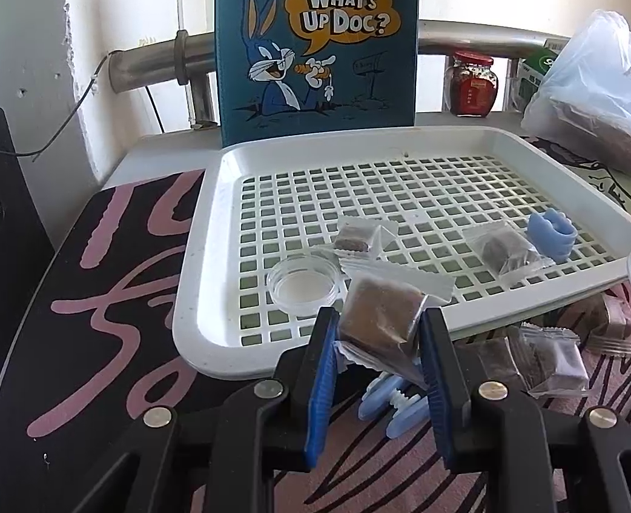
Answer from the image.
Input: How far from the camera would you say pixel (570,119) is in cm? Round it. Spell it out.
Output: Thirty-seven centimetres
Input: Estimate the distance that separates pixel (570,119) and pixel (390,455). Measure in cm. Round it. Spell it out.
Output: Forty-five centimetres
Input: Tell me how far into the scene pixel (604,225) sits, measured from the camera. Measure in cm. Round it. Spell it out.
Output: Twenty-three centimetres
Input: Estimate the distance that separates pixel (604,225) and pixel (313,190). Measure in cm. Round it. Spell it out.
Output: Twenty-five centimetres
